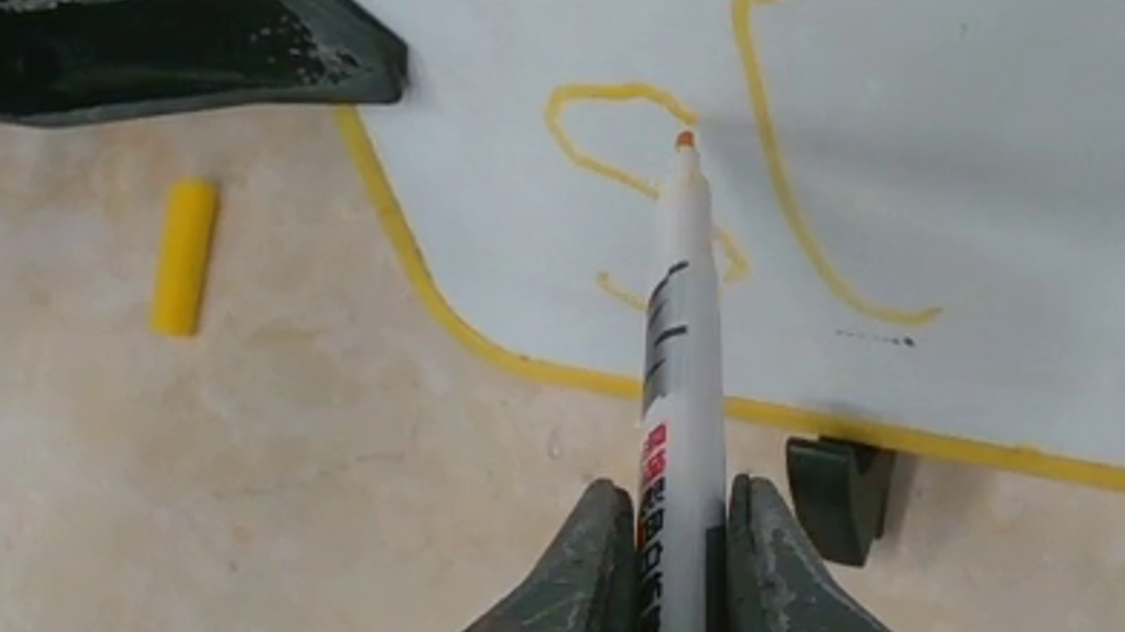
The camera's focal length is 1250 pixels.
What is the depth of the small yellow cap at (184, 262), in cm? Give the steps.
Physical size ≈ 4.2 cm
Opposite edges: (174, 334), (196, 180)
Size in the image = √((196 - 174)² + (334 - 180)²) = 156 px
Depth = focal length × physical size / size in the image = 1250 × 4.2 / 156 = 33.7 cm
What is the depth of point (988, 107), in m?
0.182
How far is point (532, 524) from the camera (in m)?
0.294
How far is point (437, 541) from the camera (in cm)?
30.2
